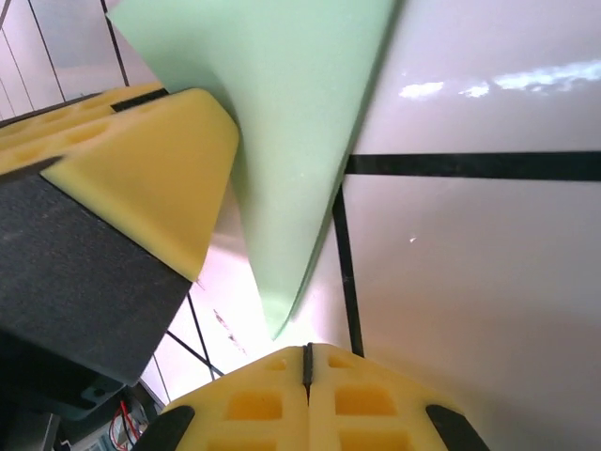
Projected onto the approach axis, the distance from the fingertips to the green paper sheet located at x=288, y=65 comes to 1.5 cm.
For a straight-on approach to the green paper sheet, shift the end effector 0.4 cm left and 6.9 cm up.
